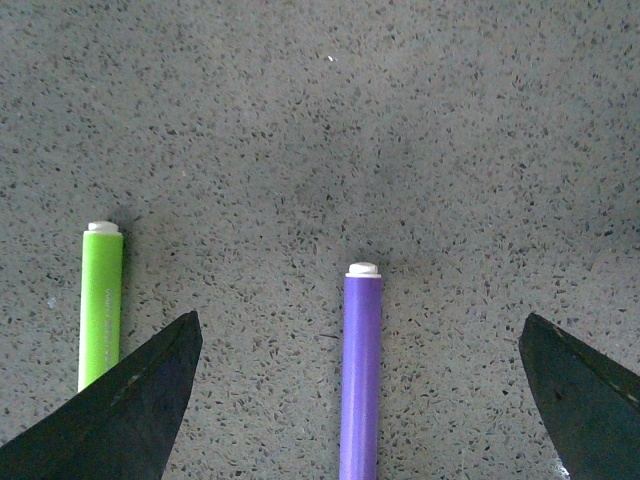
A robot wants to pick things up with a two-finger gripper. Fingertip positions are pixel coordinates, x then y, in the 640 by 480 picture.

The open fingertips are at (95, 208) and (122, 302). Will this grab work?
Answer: No

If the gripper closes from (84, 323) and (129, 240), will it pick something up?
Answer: No

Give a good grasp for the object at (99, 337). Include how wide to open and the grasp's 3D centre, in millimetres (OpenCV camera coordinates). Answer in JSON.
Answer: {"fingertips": [[68, 299], [145, 299]], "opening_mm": 35, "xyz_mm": [-93, 24, 174]}

